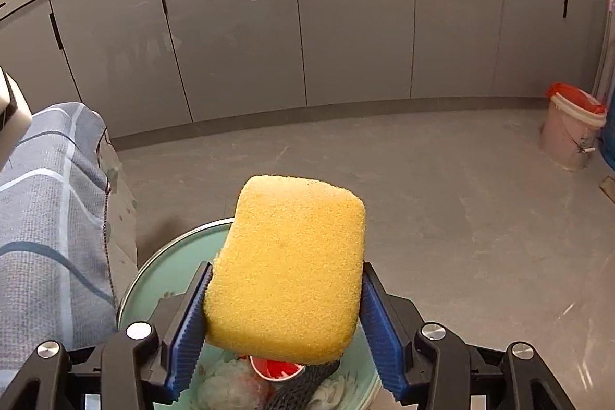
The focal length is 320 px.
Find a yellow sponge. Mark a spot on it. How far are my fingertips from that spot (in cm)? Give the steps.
Where the fingertips would meet: pixel (285, 279), depth: about 12.9 cm
Yellow sponge: pixel (283, 291), depth: about 9.9 cm
Ahead = object depth - fingertip depth = 9.9 - 12.9 = -3.0 cm
Right of the fingertips: about -0.1 cm
Down from the fingertips: about -0.5 cm
Total distance = sqrt(ahead^2 + right^2 + down^2) = sqrt((-3.0)^2 + (-0.1)^2 + (-0.5)^2) = 3.0 cm
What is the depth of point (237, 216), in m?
0.121
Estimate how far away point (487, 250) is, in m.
0.696
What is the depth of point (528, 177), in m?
0.864
